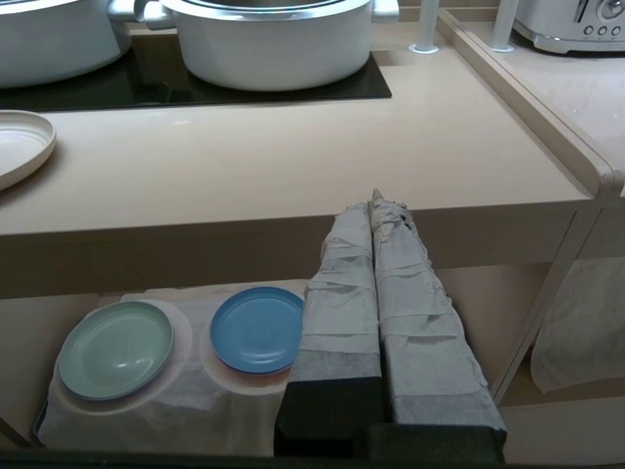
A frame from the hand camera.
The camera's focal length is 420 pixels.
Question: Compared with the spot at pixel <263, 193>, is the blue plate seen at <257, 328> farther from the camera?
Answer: yes

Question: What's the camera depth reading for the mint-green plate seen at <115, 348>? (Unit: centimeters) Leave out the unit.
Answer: 80.4

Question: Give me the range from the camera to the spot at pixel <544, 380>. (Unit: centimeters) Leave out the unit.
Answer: 79.5

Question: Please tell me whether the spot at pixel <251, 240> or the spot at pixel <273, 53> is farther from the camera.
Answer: spot at pixel <273, 53>

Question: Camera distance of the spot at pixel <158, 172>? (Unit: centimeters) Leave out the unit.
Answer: 49.3

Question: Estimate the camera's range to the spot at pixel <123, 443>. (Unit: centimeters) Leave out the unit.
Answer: 71.7

